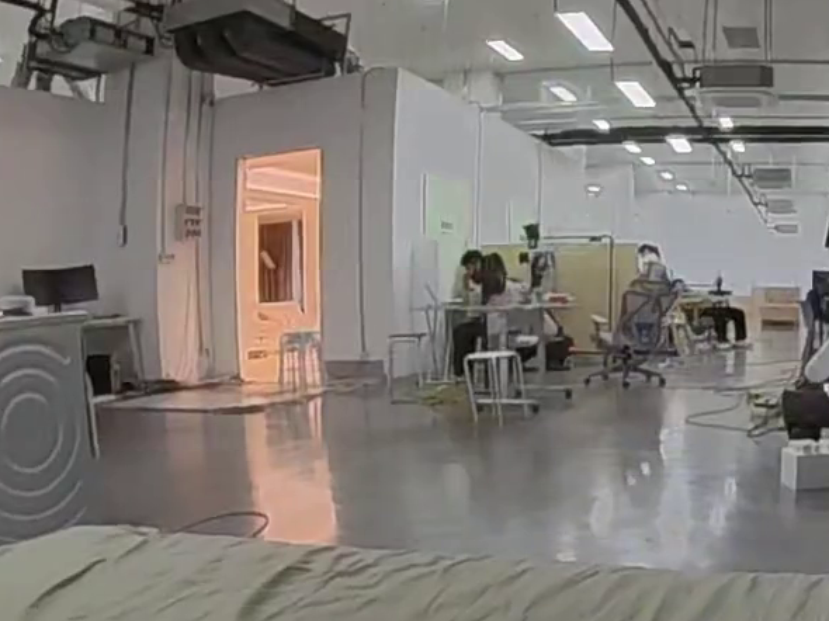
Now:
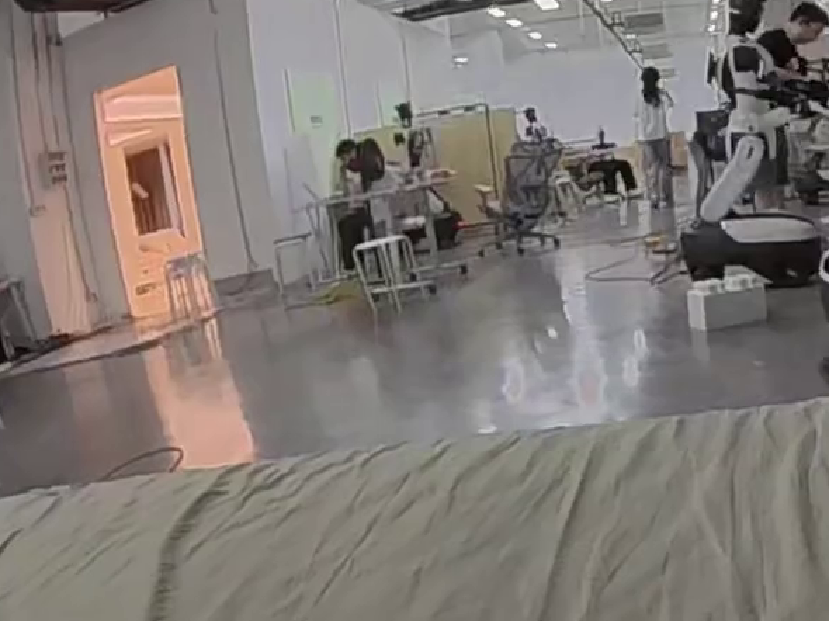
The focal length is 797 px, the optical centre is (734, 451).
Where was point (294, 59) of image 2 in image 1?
[433, 164]
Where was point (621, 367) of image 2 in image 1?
[709, 513]
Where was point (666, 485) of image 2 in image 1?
out of view
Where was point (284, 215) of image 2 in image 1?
[403, 312]
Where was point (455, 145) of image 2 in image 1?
[577, 272]
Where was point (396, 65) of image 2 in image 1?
[530, 185]
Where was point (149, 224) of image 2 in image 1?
[271, 294]
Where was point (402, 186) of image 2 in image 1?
[520, 304]
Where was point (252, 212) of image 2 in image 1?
[372, 303]
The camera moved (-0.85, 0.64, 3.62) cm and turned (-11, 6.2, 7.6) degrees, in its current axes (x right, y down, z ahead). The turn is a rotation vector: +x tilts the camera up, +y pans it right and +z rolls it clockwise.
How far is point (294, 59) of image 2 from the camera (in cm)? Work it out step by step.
In image 1: (433, 164)
Lens distortion: too large to triangulate
Depth ≈ 585.7 cm
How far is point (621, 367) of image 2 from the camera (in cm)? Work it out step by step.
In image 1: (709, 513)
Lens distortion: small
Corrected for the turn = (709, 513) rotated by (11, -6.2, -7.6) degrees = (620, 368)
Parallax in x = 620 − 621 = -1 px, too small to triangulate
Depth ≈ 310.4 cm
